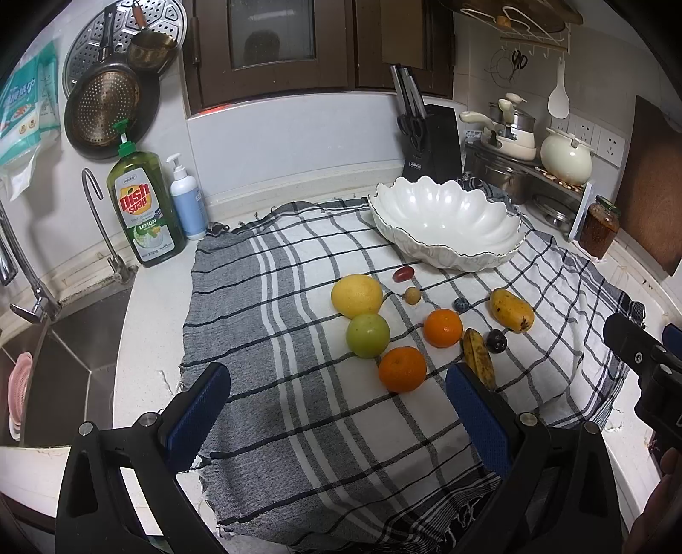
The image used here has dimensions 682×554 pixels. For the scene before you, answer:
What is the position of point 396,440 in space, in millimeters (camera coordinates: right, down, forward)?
(55, 142, 213)

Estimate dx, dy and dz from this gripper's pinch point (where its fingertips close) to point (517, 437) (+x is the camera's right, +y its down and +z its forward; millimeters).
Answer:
(54, 9, -75)

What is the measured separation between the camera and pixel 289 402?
247 mm

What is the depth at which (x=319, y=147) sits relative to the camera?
55.2 centimetres

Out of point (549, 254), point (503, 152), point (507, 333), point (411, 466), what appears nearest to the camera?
point (411, 466)

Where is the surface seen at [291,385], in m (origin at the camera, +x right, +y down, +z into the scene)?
(-0.049, 0.101, 0.262)

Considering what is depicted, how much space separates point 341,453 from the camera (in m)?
0.21

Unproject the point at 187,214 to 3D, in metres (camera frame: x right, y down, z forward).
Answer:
(-0.301, -0.149, 0.450)

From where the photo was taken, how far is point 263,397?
9.85 inches

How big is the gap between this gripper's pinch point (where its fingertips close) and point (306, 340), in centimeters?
18.0

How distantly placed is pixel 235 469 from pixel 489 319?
350 millimetres

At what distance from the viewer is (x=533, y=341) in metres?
0.28

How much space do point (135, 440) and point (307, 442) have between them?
0.642 feet

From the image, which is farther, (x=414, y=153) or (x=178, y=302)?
(x=414, y=153)

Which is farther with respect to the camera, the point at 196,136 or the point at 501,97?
the point at 501,97

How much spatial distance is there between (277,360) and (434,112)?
0.61 m

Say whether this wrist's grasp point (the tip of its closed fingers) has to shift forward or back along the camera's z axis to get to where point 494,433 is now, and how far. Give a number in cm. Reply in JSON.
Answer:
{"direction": "back", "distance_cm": 6.9}

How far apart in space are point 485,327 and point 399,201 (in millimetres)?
310

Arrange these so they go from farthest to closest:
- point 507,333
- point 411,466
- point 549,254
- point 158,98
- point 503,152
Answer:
point 503,152 > point 549,254 > point 158,98 > point 507,333 > point 411,466

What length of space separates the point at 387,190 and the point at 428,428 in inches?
16.73

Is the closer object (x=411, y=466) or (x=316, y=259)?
(x=411, y=466)

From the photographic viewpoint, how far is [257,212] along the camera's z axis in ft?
1.85

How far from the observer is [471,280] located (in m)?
0.37

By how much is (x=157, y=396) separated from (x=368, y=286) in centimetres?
29.1

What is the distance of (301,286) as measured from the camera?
0.38 meters

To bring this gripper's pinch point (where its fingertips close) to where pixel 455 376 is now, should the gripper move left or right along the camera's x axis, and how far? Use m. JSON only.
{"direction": "right", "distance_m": 0.050}

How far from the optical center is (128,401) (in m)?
0.23
